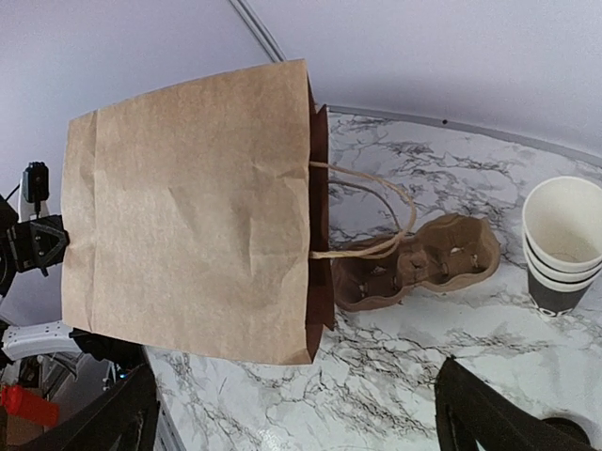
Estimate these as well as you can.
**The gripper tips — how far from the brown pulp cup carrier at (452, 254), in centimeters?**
35.6cm

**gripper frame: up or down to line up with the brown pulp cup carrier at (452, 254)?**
down

